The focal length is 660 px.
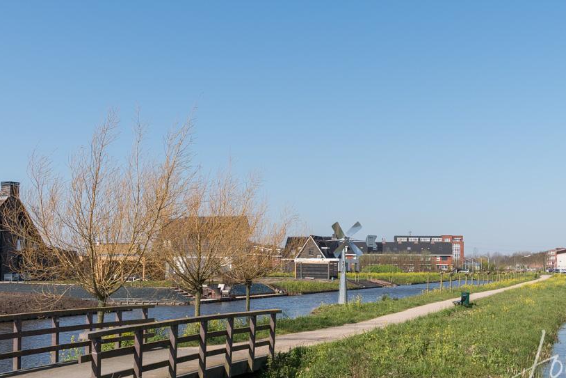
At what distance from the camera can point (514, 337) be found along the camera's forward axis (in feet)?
66.2

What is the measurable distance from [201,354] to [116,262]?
16.6 ft

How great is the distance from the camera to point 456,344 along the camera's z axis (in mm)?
17937

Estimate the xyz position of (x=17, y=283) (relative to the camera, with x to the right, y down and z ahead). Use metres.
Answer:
(-19.08, 6.86, 48.46)

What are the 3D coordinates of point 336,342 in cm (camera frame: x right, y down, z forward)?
(144, 409, 1739)

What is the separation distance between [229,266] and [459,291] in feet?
103

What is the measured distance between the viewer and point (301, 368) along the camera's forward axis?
15.1 metres

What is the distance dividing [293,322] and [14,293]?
25838 mm

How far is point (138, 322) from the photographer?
13.3 metres

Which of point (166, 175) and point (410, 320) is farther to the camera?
point (410, 320)

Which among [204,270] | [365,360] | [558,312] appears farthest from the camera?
[558,312]

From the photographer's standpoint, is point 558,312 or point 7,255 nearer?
point 558,312

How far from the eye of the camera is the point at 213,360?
15.1m

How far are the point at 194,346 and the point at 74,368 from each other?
174 inches

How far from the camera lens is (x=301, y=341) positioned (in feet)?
61.8

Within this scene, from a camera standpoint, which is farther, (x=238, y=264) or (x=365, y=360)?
(x=238, y=264)

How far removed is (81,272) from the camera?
17.0m

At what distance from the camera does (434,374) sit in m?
14.7

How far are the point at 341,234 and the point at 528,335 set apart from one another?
11771 millimetres

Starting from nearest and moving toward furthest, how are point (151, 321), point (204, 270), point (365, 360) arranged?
point (151, 321)
point (365, 360)
point (204, 270)

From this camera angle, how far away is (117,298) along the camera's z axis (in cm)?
4418

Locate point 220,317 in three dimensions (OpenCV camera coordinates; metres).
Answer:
(-1.33, 2.75, 14.16)

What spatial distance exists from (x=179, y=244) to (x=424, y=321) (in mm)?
9472
